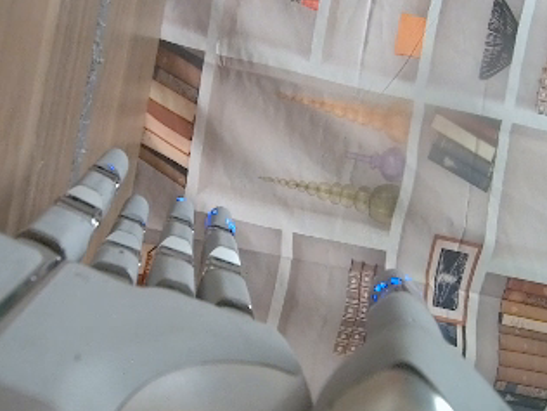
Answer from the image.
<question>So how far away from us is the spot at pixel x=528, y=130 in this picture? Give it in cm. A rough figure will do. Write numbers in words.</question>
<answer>sixty-three centimetres</answer>
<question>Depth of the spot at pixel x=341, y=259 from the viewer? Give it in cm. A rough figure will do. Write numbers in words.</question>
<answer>fifty-nine centimetres</answer>
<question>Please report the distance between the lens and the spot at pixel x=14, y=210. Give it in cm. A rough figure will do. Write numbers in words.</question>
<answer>eighteen centimetres</answer>
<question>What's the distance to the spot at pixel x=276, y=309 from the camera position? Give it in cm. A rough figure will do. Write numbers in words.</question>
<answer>fifty-six centimetres</answer>
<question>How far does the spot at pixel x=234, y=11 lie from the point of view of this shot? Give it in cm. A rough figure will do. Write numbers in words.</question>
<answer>fifty-three centimetres</answer>
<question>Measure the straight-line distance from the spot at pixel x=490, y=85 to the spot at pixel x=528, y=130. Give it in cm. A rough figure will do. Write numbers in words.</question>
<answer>nine centimetres</answer>
